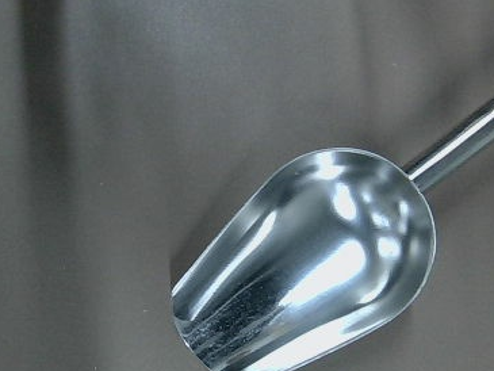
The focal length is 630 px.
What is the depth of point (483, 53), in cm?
36.8
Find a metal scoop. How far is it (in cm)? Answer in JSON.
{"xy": [326, 253], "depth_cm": 34.1}
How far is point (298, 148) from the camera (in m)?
0.367
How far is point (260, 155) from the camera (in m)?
0.367
